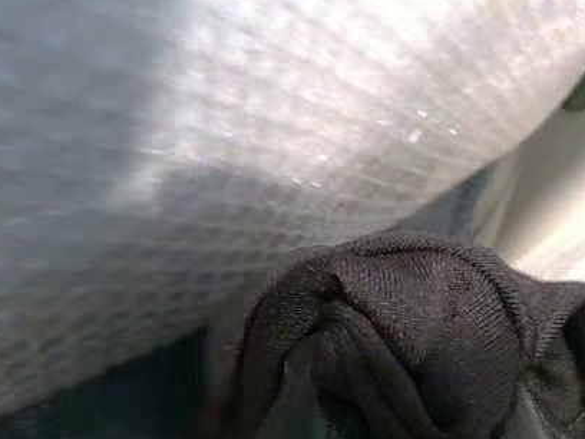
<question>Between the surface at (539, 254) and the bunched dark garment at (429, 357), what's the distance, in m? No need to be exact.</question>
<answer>0.40 m</answer>
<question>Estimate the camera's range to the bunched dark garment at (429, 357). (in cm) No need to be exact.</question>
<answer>7 cm</answer>
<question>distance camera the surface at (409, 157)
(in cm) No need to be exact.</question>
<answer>19 cm</answer>
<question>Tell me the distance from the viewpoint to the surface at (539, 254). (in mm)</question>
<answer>426 mm</answer>
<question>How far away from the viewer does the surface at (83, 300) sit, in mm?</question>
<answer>138 mm</answer>
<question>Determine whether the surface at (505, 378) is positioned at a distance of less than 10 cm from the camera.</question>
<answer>yes</answer>
